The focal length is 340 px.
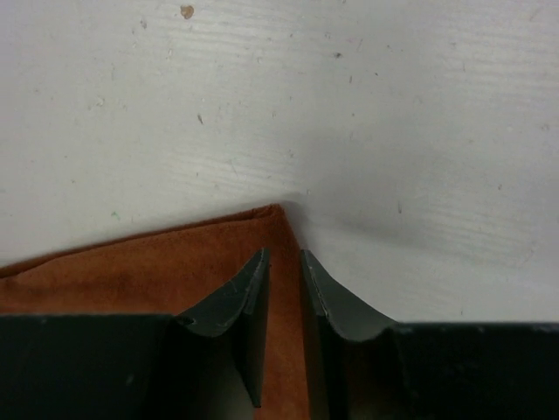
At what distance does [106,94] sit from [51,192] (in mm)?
84

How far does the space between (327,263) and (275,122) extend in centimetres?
7.8

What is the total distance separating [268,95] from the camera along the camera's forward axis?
0.517 ft

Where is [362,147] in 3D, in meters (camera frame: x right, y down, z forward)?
(0.034, -0.031, 0.155)

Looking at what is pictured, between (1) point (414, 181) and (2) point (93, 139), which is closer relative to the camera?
(1) point (414, 181)

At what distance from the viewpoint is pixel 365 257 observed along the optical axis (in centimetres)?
17.7

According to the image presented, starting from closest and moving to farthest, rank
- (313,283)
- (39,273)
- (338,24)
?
(313,283), (338,24), (39,273)

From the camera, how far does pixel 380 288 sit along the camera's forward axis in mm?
181

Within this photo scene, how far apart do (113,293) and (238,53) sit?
170 mm

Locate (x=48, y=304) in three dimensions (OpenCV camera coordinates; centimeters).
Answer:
(-17.2, 6.5, 24.6)

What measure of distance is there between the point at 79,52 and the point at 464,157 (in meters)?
0.195

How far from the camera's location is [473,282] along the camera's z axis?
16.6 centimetres

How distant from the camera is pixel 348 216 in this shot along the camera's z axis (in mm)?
170

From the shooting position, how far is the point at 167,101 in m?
0.172

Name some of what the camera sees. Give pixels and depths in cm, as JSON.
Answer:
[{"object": "cloth", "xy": [131, 271], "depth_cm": 21.5}]

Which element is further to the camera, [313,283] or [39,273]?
[39,273]

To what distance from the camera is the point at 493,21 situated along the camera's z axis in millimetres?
124

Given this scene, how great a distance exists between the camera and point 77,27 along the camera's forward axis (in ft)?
0.557
